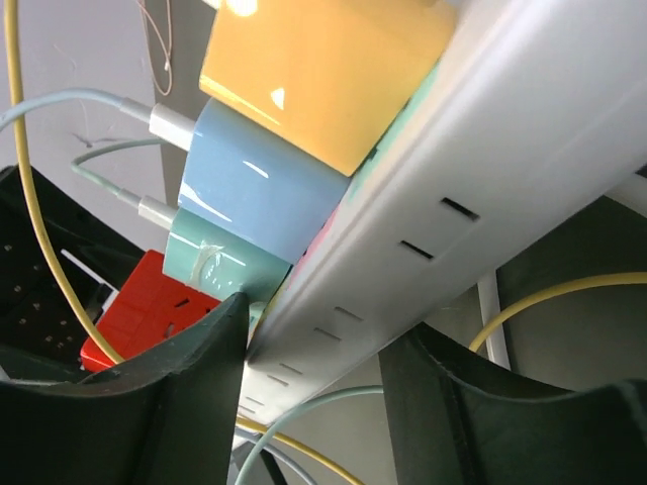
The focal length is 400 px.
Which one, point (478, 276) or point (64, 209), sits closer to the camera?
point (478, 276)

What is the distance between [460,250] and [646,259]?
62mm

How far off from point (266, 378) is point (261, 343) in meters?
0.02

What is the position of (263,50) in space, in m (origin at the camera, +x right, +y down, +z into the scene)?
(-0.013, -0.042, 0.084)

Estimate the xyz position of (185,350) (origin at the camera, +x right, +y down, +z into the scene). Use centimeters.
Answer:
(-3.1, 2.3, 8.9)

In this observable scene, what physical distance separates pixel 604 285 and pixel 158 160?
31.22 inches

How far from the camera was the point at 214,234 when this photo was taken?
0.432ft

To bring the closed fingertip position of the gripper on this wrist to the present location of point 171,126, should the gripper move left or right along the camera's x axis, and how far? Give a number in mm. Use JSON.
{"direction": "left", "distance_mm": 40}

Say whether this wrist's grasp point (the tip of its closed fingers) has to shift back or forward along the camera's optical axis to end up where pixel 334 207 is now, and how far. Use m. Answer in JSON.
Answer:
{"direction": "back", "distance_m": 0.042}

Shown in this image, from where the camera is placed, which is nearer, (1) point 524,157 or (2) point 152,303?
(1) point 524,157

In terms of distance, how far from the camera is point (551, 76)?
0.169 ft

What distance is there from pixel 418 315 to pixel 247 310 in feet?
0.19

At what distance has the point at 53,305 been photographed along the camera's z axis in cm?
22.4

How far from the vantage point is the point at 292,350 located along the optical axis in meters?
0.12

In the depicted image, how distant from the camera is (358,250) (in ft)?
0.28

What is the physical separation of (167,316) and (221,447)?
9.3 centimetres

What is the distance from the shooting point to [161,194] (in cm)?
80.2

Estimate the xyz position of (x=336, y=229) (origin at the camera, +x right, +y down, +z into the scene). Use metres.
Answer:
(0.003, -0.004, 0.092)

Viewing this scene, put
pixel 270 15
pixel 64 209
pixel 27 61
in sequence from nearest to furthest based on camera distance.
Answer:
pixel 270 15 → pixel 64 209 → pixel 27 61

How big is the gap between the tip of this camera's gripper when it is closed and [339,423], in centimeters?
16.4

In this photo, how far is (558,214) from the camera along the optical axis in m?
0.07

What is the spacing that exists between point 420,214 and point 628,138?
1.28 inches

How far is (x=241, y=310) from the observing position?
12.3 cm

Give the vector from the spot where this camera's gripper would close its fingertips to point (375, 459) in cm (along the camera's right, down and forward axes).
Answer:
(3.6, 11.0, 9.2)

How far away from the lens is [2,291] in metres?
0.20

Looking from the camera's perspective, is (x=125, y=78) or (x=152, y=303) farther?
(x=125, y=78)

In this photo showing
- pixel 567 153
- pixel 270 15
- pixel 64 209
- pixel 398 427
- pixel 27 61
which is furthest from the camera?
pixel 27 61
